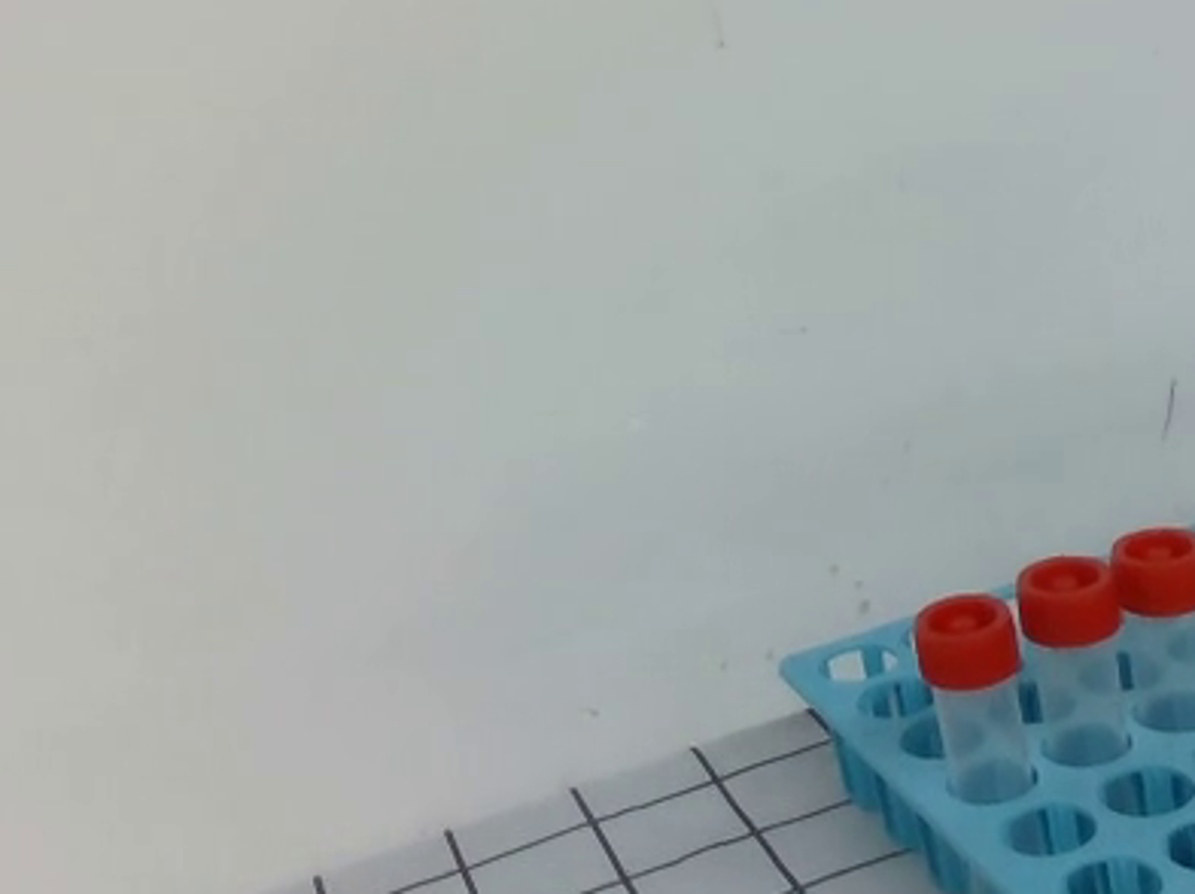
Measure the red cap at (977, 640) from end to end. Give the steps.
Real size ≈ 2.7 cm
Opposite edges: (916, 652), (1014, 633)
Apparent size = √((1014 - 916)² + (652 - 633)²) = 100 px
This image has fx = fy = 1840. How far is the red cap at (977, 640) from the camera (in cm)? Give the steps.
Distance from the camera = focal length · real size / apparent size = 1840 · 2.7 / 100 = 49.7 cm
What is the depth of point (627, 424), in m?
0.63
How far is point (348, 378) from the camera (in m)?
0.59
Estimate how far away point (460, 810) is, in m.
0.64
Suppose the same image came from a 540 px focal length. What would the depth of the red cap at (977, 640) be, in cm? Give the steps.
Distance from the camera = focal length · real size / apparent size = 540 · 2.7 / 100 = 14.6 cm
